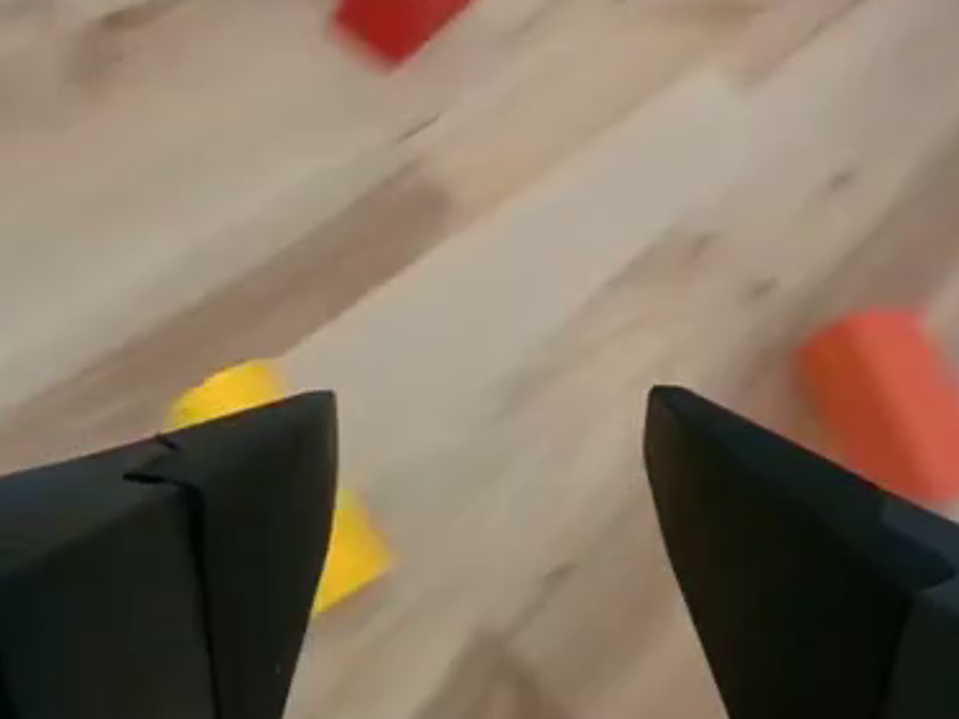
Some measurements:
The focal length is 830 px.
breadth of the orange block located at (876, 376) (inches)	1.6
the orange block located at (876, 376) actual length (inches)	2.4
the yellow block located at (246, 386) distance to camera (inches)	8.1
the orange block located at (876, 376) depth (inches)	10.1
Distance (the yellow block located at (246, 386), the orange block located at (876, 376)) (inches)	7.6
